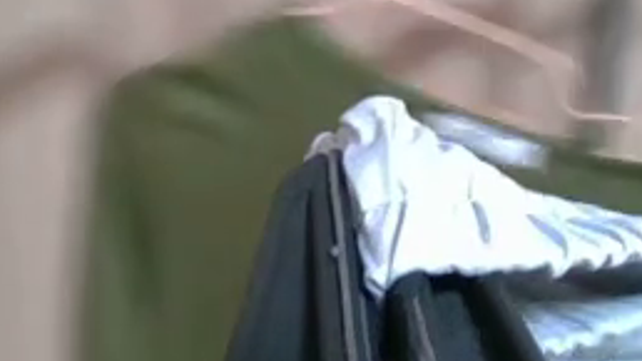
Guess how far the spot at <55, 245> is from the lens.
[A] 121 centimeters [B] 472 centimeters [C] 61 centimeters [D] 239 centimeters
[C] 61 centimeters
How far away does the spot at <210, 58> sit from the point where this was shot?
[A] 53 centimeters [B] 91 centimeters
[A] 53 centimeters
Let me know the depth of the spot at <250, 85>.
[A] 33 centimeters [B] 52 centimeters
[B] 52 centimeters
